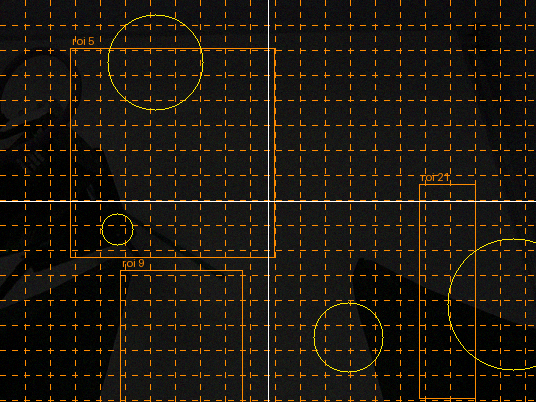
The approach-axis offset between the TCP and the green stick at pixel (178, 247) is 0.200m.
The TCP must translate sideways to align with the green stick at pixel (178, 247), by 0.075m to the left.
